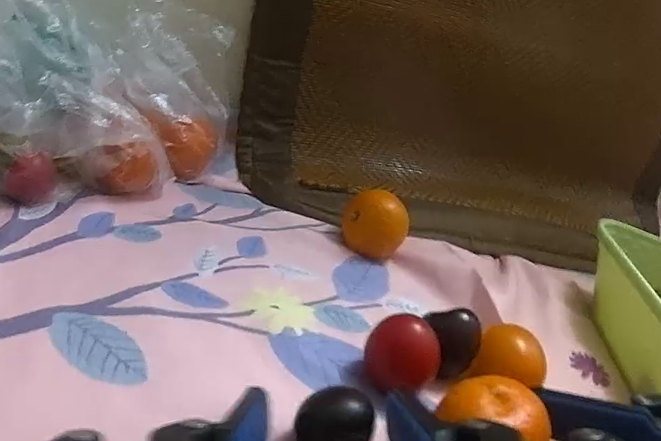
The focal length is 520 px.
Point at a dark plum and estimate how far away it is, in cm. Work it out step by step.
Position in the image: (333, 430)
Edges: (295, 440), (375, 426)
Size in the image = √((375 − 295)² + (440 − 426)²) = 81 px
True size ≈ 2.4 cm
Depth = focal length × true size / size in the image = 520 × 2.4 / 81 = 15.4 cm
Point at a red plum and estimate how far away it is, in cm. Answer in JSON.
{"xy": [402, 351], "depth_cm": 18.0}
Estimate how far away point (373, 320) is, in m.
0.226
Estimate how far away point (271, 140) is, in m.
0.333
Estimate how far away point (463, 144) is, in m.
0.356
